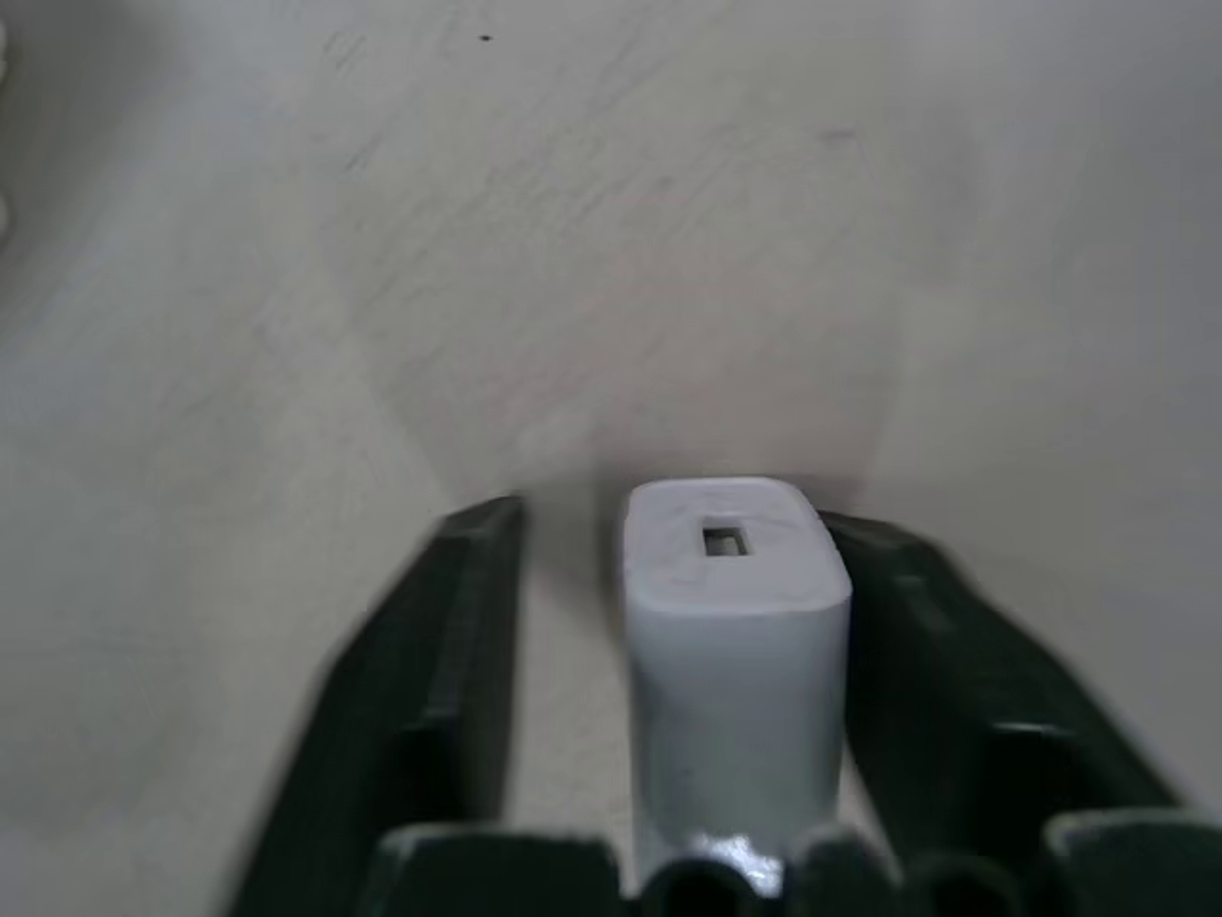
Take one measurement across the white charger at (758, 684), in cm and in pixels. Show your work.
Actual span ≈ 2.3 cm
Edge pixels: (629, 684), (844, 684)
Span in pixels = 844 - 629 = 215 px
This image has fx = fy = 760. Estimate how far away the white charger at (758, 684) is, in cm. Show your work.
Distance from the camera = focal length × actual span / span in pixels = 760 × 2.3 / 215 = 8.1 cm
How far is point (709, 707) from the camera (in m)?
0.077
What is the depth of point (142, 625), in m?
0.118
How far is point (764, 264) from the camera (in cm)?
9.7
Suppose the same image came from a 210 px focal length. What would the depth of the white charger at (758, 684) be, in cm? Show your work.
Distance from the camera = focal length × actual span / span in pixels = 210 × 2.3 / 215 = 2.2 cm
